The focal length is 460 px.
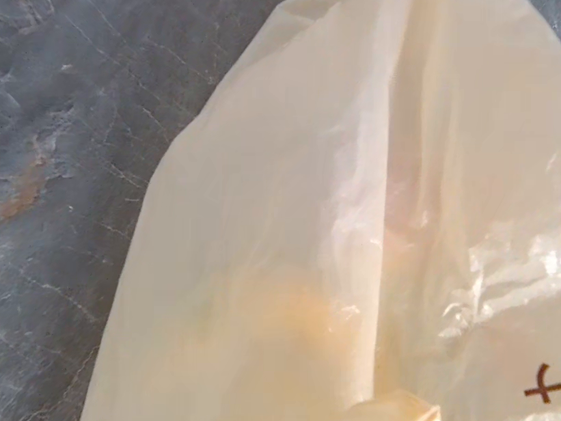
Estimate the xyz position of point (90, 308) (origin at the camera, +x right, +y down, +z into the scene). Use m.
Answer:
(-0.069, 0.034, 0.168)

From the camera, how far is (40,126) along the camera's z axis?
158 millimetres

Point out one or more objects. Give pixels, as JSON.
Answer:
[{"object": "plastic bag", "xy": [374, 166]}]

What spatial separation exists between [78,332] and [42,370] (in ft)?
0.053

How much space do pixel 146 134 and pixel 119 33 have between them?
0.113 ft

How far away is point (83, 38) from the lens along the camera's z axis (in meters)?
0.166

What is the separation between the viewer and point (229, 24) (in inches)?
7.94

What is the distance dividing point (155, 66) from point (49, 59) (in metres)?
0.037

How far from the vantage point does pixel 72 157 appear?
0.164m

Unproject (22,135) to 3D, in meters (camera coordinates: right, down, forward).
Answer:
(-0.084, -0.023, 0.155)

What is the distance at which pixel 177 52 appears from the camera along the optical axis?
18.8cm

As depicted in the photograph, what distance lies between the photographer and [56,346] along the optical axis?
16.1 cm

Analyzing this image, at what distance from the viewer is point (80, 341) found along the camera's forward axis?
6.54 inches

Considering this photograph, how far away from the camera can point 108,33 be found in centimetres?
17.1
